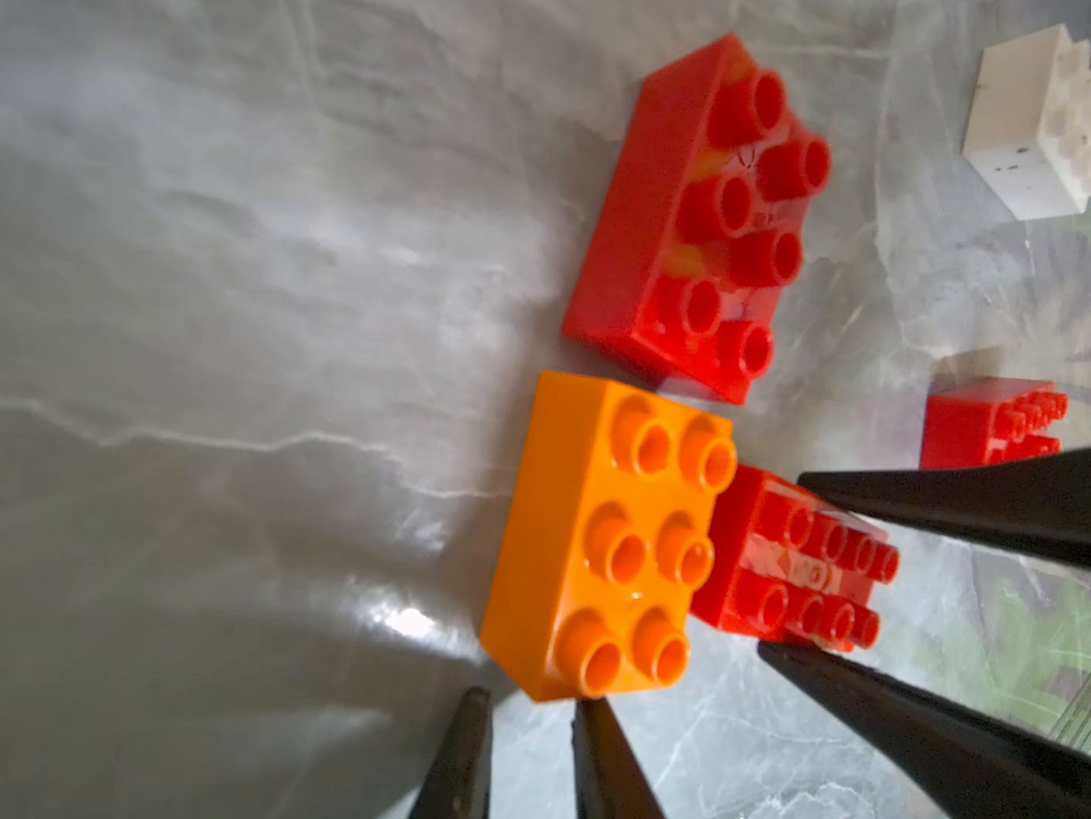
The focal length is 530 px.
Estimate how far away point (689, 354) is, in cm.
8.8
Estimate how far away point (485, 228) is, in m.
0.085
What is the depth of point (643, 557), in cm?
8.3
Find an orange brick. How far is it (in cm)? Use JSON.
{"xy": [629, 459], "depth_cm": 8.0}
